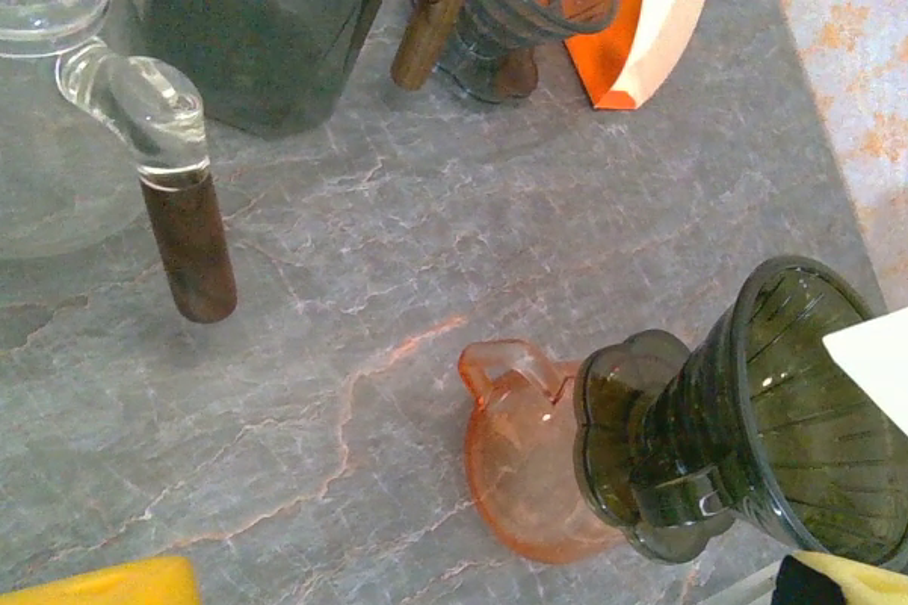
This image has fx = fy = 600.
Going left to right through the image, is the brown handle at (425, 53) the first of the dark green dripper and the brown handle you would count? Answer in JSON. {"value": "yes"}
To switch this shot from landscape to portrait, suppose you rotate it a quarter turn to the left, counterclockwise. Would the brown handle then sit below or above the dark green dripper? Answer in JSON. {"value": "below"}
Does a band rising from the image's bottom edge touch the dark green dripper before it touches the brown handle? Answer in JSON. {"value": "yes"}
